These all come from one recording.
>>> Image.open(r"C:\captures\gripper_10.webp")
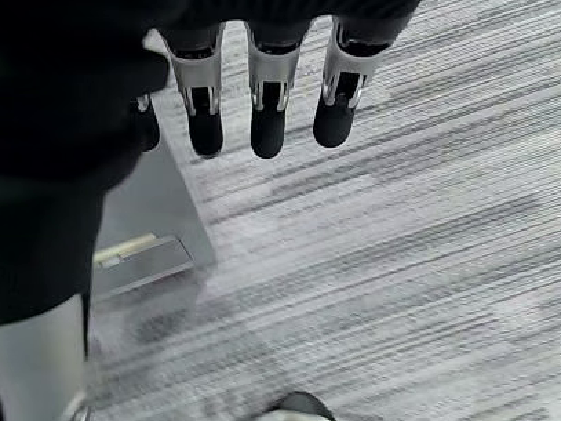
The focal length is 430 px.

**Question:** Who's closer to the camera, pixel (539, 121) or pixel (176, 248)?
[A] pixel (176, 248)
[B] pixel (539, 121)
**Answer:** [A] pixel (176, 248)

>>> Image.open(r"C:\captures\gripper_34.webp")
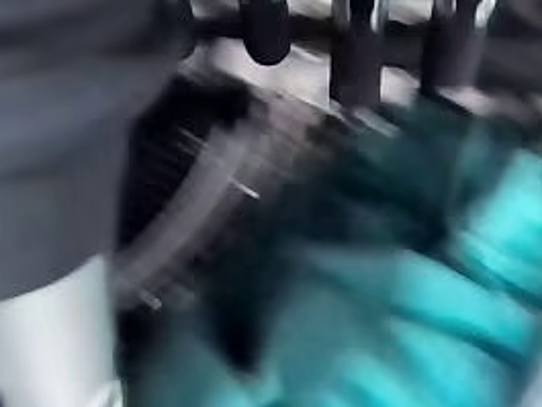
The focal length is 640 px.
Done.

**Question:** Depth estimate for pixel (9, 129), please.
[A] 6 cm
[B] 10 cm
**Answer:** [A] 6 cm

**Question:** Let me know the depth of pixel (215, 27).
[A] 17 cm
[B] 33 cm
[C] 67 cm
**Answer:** [A] 17 cm

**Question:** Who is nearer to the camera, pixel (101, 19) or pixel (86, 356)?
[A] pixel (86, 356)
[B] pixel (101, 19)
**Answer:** [B] pixel (101, 19)

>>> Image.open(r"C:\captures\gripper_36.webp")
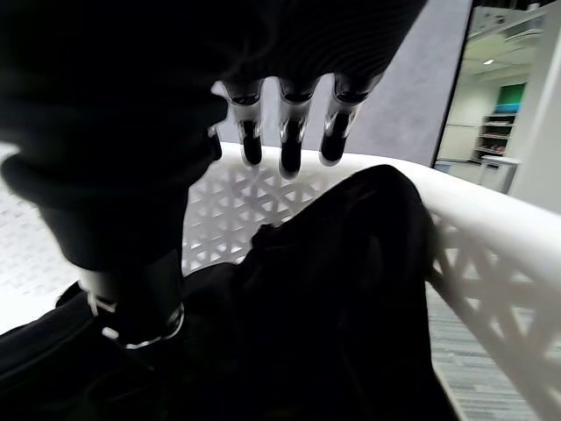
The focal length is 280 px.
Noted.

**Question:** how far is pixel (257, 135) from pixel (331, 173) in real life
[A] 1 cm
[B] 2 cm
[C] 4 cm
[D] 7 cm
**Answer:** [D] 7 cm

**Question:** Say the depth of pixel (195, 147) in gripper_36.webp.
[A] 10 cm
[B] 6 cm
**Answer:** [B] 6 cm

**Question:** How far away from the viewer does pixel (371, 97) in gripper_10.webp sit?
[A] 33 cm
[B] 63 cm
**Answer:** [B] 63 cm

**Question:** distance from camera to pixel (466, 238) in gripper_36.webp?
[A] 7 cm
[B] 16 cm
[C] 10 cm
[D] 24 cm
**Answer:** [C] 10 cm

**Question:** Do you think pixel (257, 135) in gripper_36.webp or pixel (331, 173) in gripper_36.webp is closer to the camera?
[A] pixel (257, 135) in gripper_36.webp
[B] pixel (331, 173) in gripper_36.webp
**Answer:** [A] pixel (257, 135) in gripper_36.webp

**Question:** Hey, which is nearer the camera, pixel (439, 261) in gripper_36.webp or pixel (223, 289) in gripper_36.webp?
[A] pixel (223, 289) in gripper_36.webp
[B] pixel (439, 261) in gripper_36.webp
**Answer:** [B] pixel (439, 261) in gripper_36.webp

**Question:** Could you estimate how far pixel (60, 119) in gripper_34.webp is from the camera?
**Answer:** 6 cm.

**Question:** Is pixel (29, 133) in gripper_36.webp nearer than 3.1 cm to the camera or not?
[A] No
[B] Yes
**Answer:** [A] No

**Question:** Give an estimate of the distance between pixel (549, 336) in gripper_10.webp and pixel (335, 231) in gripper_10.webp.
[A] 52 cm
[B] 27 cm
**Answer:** [B] 27 cm

